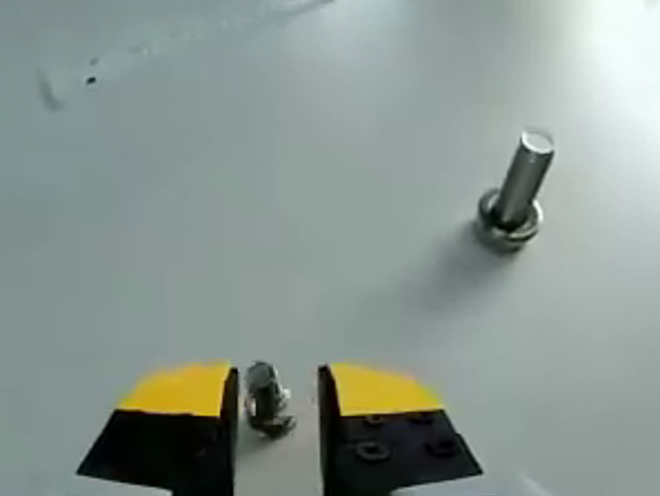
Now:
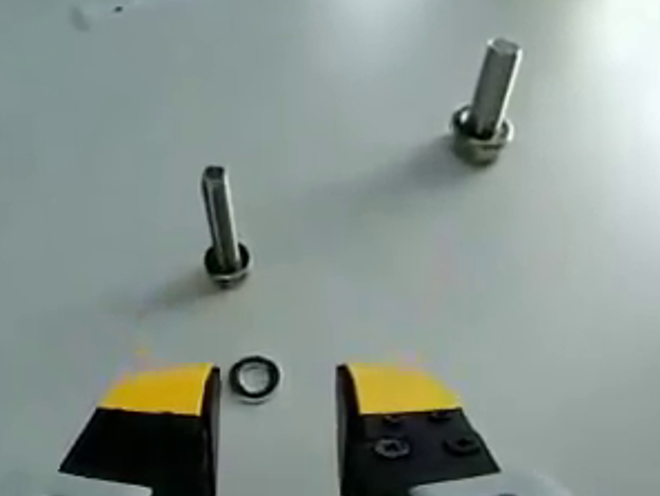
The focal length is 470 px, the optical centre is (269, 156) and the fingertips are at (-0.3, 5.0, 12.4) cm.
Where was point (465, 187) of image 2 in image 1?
[501, 281]
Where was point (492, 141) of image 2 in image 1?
[522, 232]
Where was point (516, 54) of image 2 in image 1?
[552, 151]
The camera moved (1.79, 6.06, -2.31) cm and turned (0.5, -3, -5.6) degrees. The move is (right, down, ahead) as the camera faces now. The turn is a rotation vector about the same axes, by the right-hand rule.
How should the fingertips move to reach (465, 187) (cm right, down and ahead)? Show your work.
Same point in image 1: (501, 281)
Lens distortion: too large to triangulate
Depth by eye ≈ 23.8 cm
Right of the camera ≈ 10.6 cm
Down from the camera ≈ 1.7 cm
From the fingertips = (right, down, depth) - fingertips = (10.6, 1.7, 23.8) - (-0.3, 5.0, 12.4) = (10.9, -3.3, 11.4) cm
Would the fingertips close on that exact spot? no
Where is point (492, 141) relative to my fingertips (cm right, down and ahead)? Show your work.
Same point in image 1: (522, 232)
Lens distortion: too large to triangulate
Depth by eye ≈ 24.3 cm
Right of the camera ≈ 12.5 cm
Down from the camera ≈ -0.9 cm
From the fingertips = (right, down, depth) - fingertips = (12.5, -0.9, 24.3) - (-0.3, 5.0, 12.4) = (12.8, -5.9, 11.9) cm
Would the fingertips close on that exact spot? no
